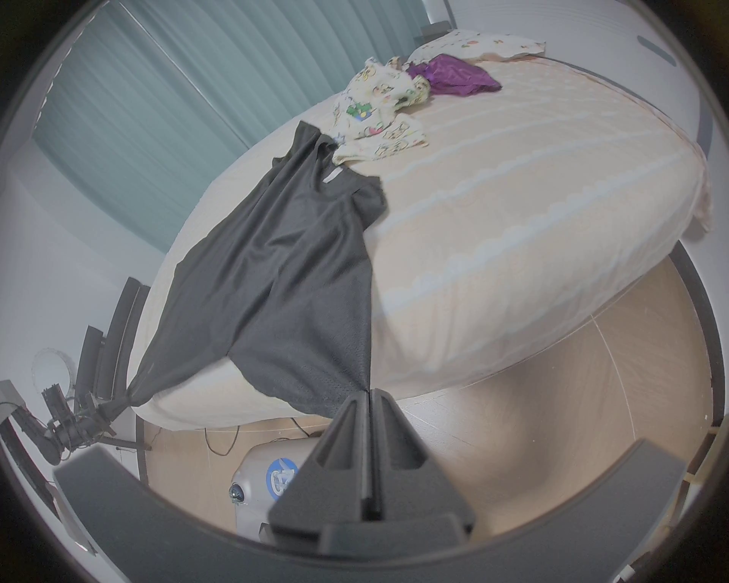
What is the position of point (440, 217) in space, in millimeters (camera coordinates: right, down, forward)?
(69, -68, 165)

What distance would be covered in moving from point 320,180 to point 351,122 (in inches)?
5.17

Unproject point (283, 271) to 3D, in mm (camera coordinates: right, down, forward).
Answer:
(-83, -21, 194)

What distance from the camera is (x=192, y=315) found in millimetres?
264

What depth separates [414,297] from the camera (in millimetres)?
147

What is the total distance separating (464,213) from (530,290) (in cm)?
8.6

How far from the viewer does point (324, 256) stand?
0.609 ft

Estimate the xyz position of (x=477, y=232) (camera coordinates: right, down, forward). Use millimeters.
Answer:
(93, -49, 145)

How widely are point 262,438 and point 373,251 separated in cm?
80.4

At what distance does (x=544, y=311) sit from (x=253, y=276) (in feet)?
1.023

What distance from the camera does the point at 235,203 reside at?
448 millimetres

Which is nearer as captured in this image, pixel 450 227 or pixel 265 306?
pixel 450 227

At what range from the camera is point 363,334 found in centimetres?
13.1

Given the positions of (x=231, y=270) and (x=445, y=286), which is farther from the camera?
(x=231, y=270)

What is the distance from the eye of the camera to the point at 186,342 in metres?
0.237

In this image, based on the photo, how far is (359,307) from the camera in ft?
0.471

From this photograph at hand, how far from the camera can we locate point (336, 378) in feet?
0.415

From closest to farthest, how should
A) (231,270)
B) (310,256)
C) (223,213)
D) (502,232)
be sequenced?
1. (502,232)
2. (310,256)
3. (231,270)
4. (223,213)

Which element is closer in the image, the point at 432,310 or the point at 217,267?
the point at 432,310

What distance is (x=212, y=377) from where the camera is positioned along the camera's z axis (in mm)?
199

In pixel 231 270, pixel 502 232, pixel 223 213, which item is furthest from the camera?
pixel 223 213

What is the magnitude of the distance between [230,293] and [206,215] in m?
0.608

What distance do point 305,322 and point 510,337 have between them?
7.17 inches
